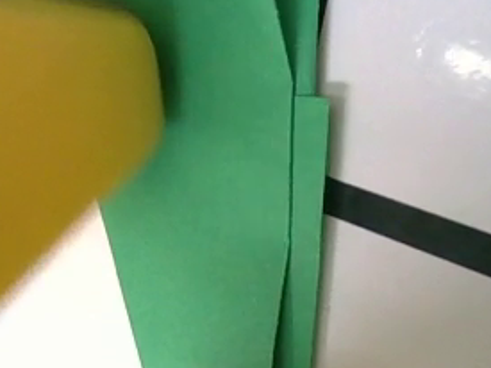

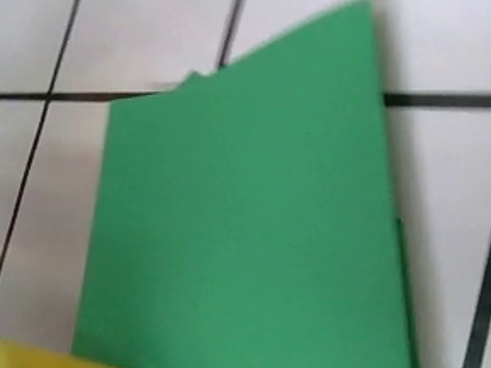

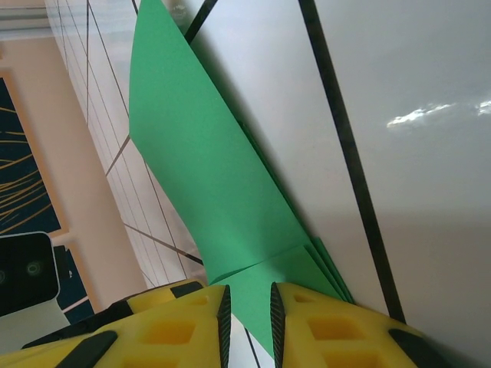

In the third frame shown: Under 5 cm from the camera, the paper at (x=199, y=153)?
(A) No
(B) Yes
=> A
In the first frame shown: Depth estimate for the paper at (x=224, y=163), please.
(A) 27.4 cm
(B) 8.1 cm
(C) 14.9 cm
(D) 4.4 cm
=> B
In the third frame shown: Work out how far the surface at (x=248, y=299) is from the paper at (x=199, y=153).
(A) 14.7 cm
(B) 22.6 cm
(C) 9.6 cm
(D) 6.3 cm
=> D
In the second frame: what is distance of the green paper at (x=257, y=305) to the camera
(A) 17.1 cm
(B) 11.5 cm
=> A
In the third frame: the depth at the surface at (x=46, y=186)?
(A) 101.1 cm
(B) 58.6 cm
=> B
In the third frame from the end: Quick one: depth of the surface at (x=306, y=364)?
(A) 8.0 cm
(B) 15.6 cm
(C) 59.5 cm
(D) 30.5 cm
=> A
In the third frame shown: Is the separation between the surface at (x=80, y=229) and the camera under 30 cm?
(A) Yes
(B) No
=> B
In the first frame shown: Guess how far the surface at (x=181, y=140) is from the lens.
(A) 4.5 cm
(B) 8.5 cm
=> B
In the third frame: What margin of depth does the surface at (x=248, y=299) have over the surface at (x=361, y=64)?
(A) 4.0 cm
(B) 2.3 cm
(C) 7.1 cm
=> C
